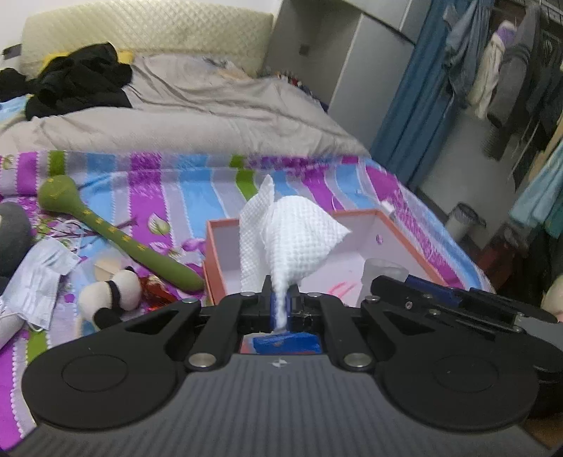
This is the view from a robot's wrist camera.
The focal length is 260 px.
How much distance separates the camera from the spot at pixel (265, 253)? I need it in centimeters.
About 15cm

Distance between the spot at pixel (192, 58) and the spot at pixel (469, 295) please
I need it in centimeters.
About 118cm

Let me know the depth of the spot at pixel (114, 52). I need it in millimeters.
About 763mm

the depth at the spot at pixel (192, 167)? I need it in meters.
About 0.59m

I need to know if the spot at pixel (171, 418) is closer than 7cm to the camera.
Yes

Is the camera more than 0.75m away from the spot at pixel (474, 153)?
Yes

